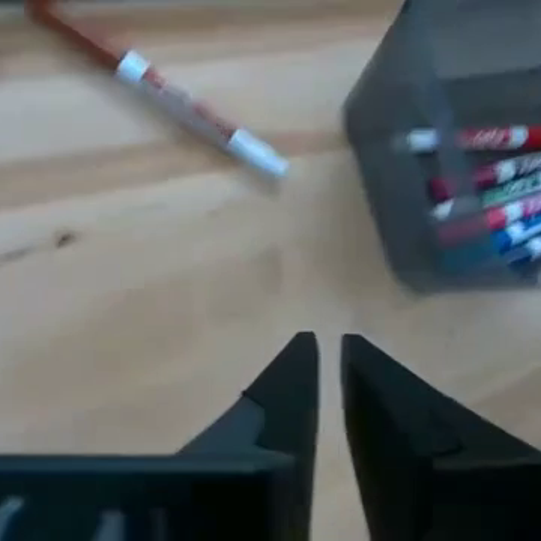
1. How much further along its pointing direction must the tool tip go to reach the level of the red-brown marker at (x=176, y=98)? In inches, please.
5.7in
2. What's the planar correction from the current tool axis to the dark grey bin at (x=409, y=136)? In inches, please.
right 1.6in and up 1.6in
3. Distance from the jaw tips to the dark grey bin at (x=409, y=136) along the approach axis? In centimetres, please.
12.9cm
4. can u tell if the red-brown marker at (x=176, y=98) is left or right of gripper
left
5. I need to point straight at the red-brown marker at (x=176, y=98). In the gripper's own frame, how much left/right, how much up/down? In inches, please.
left 2.6in and up 2.2in
